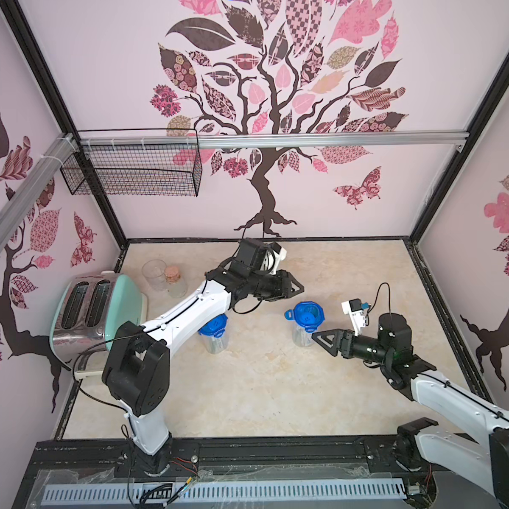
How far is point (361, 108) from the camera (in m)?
0.898
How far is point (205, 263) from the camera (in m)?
1.176
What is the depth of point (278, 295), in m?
0.736
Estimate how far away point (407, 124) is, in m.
0.937
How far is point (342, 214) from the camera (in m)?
1.202
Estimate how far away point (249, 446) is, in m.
0.780
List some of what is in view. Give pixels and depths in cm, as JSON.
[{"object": "clear glass tumbler", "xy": [154, 270], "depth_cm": 109.3}, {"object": "black base frame", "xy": [357, 457], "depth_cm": 76.5}, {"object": "white slotted cable duct", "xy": [53, 496], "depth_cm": 71.0}, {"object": "small bottle cork lid", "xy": [177, 288], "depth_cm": 105.1}, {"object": "black wire basket", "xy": [178, 170], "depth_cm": 82.1}]
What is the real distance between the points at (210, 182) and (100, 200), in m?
0.389
